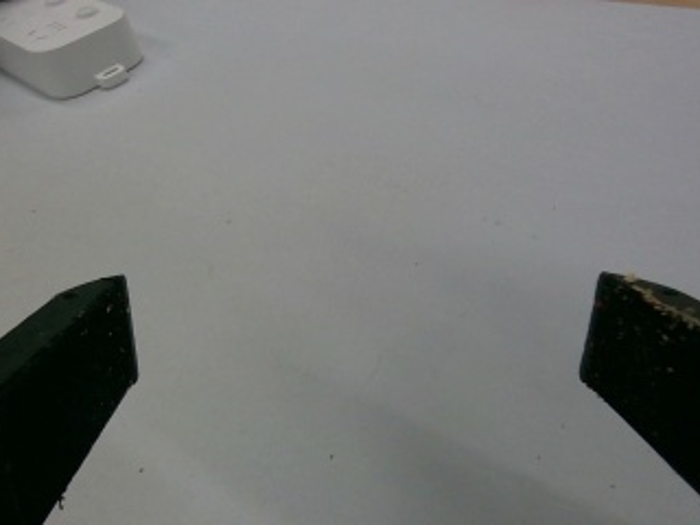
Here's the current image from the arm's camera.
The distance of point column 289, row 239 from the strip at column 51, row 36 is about 215 mm.
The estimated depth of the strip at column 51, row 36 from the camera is 273 mm.
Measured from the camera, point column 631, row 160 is 224 mm away.
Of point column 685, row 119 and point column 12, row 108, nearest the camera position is point column 685, row 119.
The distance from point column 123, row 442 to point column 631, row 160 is 236 mm.
